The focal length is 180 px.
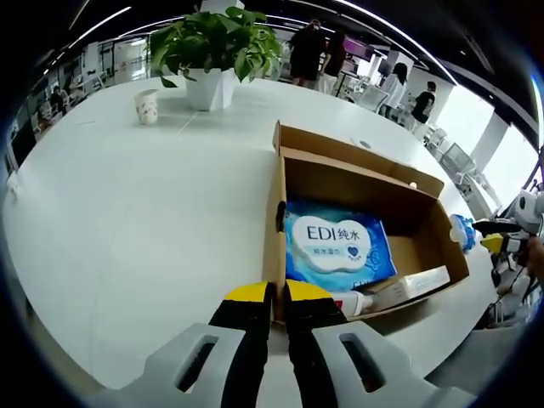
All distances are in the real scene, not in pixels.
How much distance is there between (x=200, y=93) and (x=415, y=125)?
12.972 ft

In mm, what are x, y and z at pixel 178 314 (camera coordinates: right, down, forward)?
(-104, 118, 137)

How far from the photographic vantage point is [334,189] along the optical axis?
0.714ft

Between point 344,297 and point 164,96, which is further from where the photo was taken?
point 164,96

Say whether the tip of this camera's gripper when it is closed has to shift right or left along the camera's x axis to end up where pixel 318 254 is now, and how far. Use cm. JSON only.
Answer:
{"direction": "right", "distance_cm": 4.7}

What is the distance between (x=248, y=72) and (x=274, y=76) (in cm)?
309.2

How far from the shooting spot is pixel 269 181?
0.29 meters

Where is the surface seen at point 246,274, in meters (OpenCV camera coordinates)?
(-0.036, 0.081, 0.187)

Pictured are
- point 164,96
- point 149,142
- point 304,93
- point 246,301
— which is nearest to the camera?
point 246,301

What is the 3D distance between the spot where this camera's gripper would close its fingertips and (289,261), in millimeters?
47

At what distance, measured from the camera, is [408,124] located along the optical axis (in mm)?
2785

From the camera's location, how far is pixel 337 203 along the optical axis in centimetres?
23.5

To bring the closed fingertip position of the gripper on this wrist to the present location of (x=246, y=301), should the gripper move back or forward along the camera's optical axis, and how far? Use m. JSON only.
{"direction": "back", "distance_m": 0.043}

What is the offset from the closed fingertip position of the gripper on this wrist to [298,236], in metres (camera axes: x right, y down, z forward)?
(0.026, -0.010, 0.076)

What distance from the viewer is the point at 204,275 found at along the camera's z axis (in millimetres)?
174

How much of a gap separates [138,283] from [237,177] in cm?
21.6

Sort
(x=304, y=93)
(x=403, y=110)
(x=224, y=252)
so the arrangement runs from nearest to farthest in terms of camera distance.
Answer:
(x=224, y=252) → (x=304, y=93) → (x=403, y=110)

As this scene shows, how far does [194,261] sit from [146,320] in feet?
0.32

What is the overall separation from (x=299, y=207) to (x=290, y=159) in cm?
6.9

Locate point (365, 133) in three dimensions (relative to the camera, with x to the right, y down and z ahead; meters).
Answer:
(0.321, -0.247, 0.566)

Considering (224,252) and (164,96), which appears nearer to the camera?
(224,252)

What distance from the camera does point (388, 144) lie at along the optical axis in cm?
56.4

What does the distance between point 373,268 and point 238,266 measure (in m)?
0.17

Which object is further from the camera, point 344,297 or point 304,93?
point 304,93

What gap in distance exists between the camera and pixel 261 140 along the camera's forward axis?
1.212 feet

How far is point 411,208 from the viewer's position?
23.9 centimetres

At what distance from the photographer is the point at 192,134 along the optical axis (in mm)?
341
